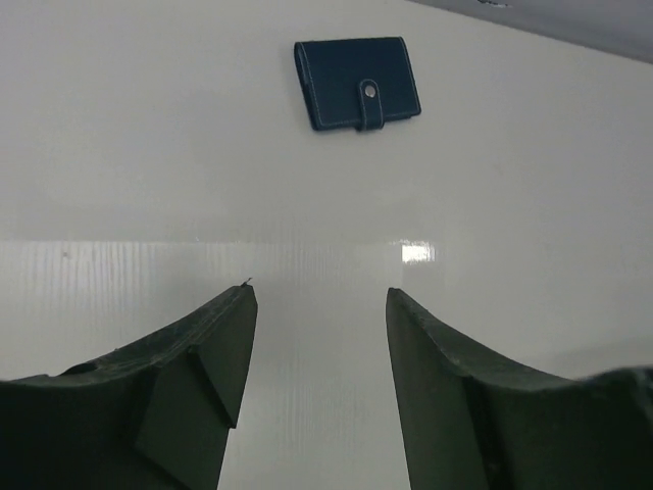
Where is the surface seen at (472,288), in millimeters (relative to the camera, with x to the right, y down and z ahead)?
(147, 43, 401)

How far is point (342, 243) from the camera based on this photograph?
1.174 ft

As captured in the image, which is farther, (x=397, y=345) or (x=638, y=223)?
(x=638, y=223)

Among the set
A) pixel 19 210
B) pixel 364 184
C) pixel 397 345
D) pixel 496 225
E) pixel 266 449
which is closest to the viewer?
pixel 397 345

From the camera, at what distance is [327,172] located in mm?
357

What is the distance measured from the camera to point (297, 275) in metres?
0.343

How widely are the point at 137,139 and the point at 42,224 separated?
91 millimetres

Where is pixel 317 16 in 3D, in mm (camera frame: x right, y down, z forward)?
(-8, -206, 360)

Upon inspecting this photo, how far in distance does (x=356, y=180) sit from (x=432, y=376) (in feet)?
0.978

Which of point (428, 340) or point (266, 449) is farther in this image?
point (266, 449)

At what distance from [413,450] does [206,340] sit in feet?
0.191

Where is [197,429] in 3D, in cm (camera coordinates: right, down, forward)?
(-3.0, 4.3, 9.2)

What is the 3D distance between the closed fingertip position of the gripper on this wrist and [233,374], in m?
0.043

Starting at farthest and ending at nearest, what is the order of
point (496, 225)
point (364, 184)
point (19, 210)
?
point (496, 225) → point (364, 184) → point (19, 210)

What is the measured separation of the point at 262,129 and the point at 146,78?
0.316ft

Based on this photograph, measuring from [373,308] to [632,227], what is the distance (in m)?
0.364

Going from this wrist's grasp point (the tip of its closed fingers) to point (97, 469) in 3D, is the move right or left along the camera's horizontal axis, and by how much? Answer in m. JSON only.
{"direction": "left", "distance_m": 0.030}

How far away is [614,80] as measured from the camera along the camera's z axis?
48.8cm

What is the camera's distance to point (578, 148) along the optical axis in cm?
46.0

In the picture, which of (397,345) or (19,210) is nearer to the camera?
(397,345)

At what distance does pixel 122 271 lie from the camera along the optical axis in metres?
0.299

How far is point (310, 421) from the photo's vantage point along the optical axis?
1.112 feet

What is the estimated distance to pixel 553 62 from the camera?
453mm

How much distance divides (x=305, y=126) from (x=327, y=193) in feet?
0.203

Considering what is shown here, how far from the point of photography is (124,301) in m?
0.299

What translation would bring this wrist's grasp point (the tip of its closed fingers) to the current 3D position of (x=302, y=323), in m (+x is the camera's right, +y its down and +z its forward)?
(-0.016, 0.050, 0.192)

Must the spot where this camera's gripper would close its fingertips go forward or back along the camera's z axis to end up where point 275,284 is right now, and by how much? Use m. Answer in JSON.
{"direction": "forward", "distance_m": 0.186}
